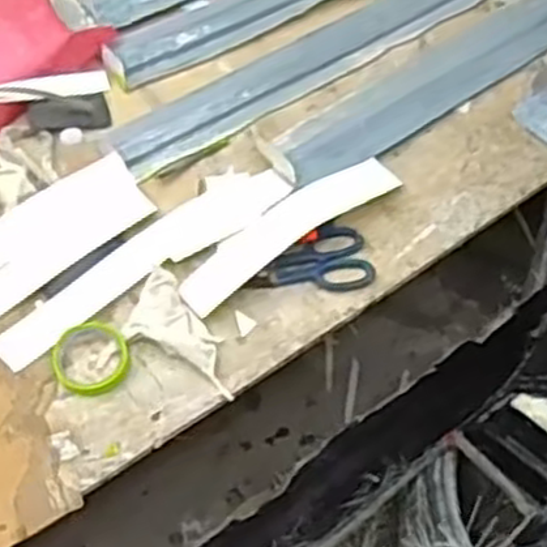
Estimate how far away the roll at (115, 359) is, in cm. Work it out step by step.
Edge pixels: (50, 359), (132, 359)
Real size ≈ 9.9 cm
Size in pixels = 132 - 50 = 82 px
Focal length ≈ 900 px
Depth = focal length * real size / size in pixels = 900 * 9.9 / 82 = 108.7 cm
